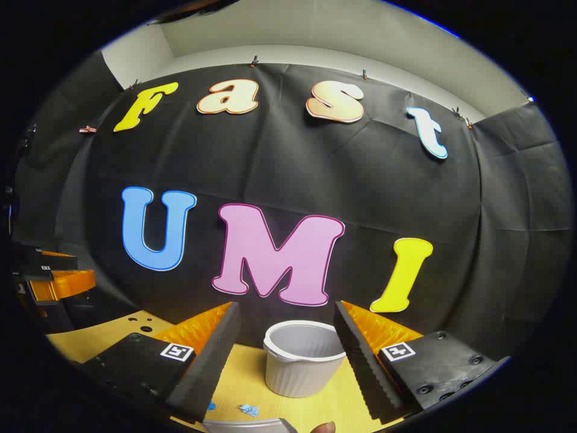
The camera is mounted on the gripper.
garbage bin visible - Y
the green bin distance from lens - not in the image
